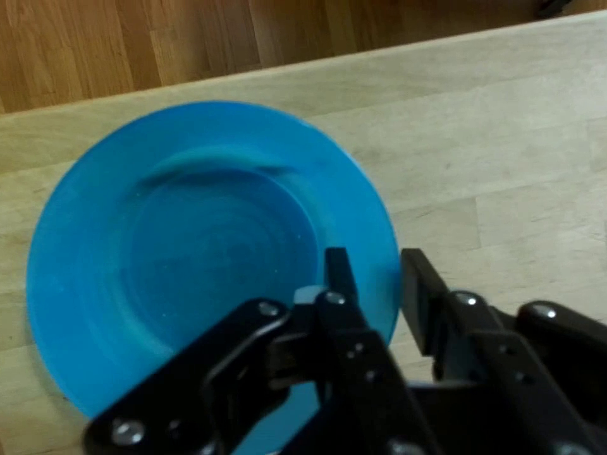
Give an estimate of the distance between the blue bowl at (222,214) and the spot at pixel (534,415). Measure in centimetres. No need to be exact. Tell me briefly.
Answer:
roughly 14 centimetres
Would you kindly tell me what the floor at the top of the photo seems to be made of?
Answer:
It seems to be made of wooden boards.
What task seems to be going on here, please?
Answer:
Gripping the rim of a blue dish
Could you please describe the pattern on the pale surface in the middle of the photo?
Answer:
It has a light grain with visible seams between its strips.
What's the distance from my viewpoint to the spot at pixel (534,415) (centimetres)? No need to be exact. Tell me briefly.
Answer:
It's about 8 centimetres away.
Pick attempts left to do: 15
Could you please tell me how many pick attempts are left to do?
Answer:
There are 15 pick attempts left to do.
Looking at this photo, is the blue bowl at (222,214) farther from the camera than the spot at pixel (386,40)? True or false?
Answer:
false
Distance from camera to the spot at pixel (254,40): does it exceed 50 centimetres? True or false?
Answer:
true
